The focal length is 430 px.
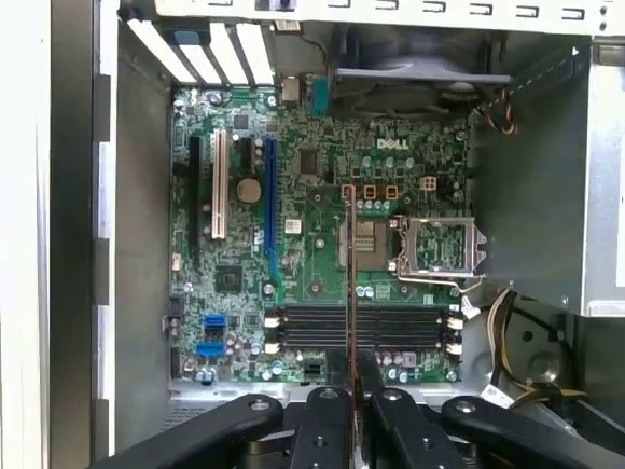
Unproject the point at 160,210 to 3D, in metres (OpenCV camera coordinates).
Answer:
(-0.120, -0.019, 0.336)

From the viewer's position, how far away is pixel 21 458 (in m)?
0.37

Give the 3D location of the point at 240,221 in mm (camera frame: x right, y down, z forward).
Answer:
(-59, -11, 354)

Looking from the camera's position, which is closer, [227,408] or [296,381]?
[227,408]

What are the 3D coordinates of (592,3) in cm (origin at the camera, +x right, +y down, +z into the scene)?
(13.1, -10.8, 19.4)

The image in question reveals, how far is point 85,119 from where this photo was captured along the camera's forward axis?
0.640ft

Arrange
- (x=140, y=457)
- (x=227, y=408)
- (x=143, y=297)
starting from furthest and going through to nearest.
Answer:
(x=143, y=297)
(x=227, y=408)
(x=140, y=457)

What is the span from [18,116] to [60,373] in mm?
262

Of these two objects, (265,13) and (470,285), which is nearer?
(265,13)

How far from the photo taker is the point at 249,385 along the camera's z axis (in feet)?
1.21

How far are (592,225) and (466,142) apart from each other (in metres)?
0.16

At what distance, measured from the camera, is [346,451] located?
0.09 meters

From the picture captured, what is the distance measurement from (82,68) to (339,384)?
17.8 centimetres

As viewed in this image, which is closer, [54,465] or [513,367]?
[54,465]

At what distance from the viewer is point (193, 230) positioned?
346 mm

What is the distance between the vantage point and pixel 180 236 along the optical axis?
354mm

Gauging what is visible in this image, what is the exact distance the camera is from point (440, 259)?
0.36m

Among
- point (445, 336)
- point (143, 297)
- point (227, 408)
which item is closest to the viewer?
point (227, 408)

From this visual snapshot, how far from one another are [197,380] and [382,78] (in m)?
0.28

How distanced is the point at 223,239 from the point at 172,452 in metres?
0.27

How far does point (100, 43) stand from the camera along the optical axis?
19.6 centimetres

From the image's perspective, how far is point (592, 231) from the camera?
0.706 ft

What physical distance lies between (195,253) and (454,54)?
24.0cm
